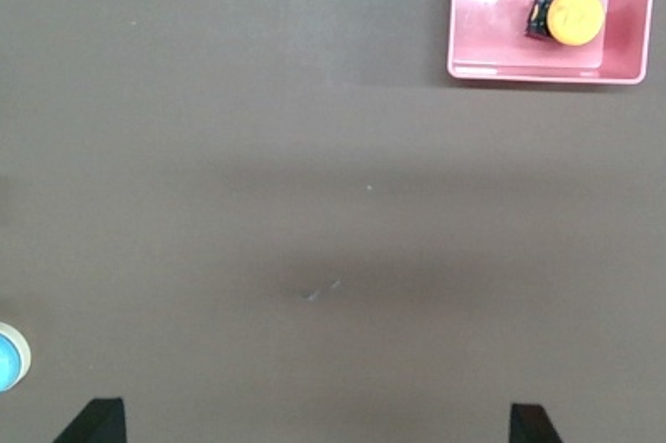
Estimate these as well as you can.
Query: So is the yellow button at (574, 19) left of the fingers, or right of them?
Result: Right
Query: How far does the arm still need to advance before the fingertips are even with the yellow button at (574, 19) (meters)?
Result: 0.308 m
